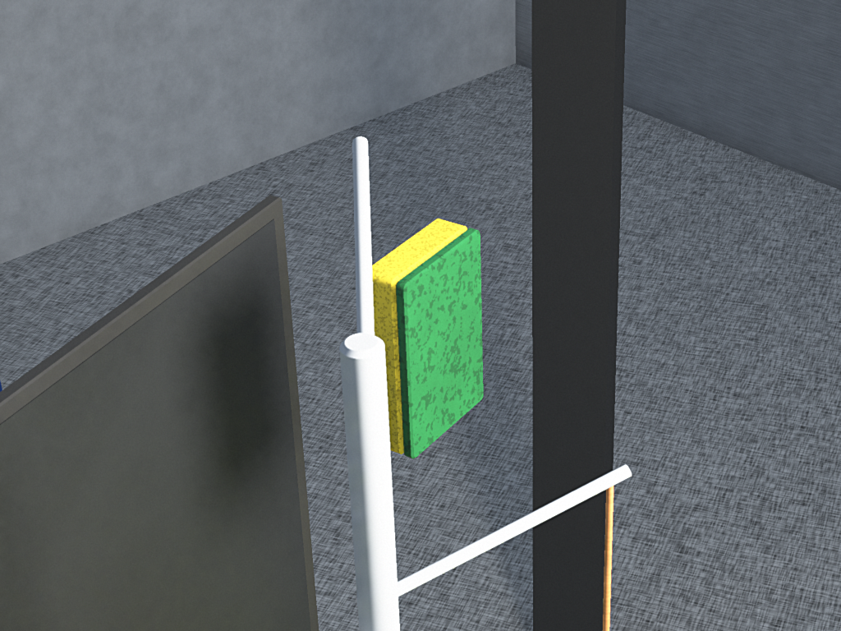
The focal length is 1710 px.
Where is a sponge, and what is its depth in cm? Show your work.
Location: (429, 332)
Edges: (425, 227), (429, 445)
Size in pixels = √((429 − 425)² + (445 − 227)²) = 218 px
True size ≈ 10.5 cm
Distance from the camera = focal length × true size / size in pixels = 1710 × 10.5 / 218 = 82.4 cm
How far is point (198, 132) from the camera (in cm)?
387.8
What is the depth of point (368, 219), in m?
0.720
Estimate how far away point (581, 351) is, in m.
2.248
